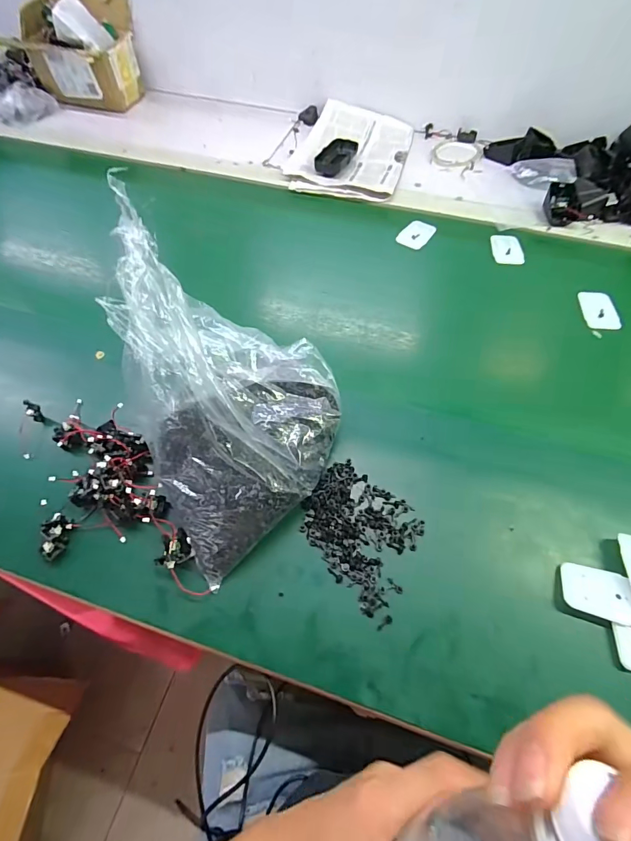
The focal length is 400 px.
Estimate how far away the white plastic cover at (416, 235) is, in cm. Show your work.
Edge pixels: (425, 222), (405, 247)
Actual size ≈ 5.1 cm
Size in pixels = sqrt((425 - 405)^2 + (247 - 222)^2) = 32 px
Distance from the camera = focal length * actual size / size in pixels = 400 * 5.1 / 32 = 63.7 cm
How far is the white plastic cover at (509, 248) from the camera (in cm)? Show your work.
Edge pixels: (491, 251), (523, 251)
Actual size ≈ 5.0 cm
Size in pixels = 523 - 491 = 32 px
Distance from the camera = focal length * actual size / size in pixels = 400 * 5.0 / 32 = 62.5 cm
